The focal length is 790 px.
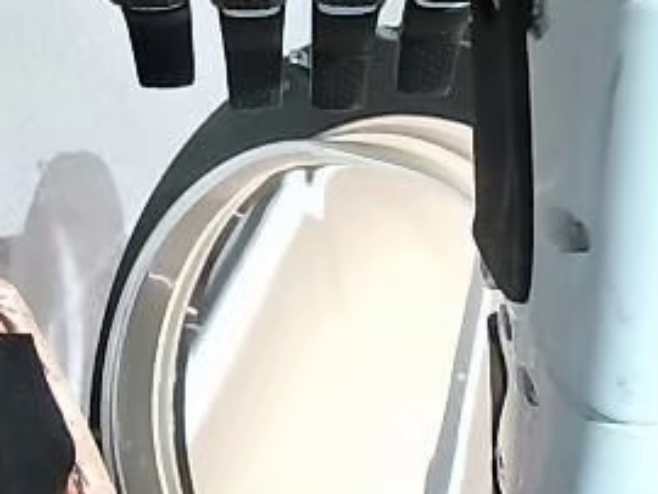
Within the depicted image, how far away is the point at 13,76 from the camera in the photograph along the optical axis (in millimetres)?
767

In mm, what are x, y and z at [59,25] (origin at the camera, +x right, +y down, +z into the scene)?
(-294, -241, 828)

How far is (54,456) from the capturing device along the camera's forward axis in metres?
0.291

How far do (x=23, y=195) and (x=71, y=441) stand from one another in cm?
50.5

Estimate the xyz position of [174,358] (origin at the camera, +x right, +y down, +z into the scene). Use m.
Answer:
(-0.090, 0.064, 0.465)

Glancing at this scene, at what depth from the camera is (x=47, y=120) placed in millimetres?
794

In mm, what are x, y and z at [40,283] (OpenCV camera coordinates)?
(-280, 35, 762)

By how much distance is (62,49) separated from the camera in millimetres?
822

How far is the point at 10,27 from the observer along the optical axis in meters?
0.775

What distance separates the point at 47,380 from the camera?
0.991ft

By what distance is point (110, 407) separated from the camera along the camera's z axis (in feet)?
1.429

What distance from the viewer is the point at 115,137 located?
0.867 meters

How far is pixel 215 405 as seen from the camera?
0.491 meters
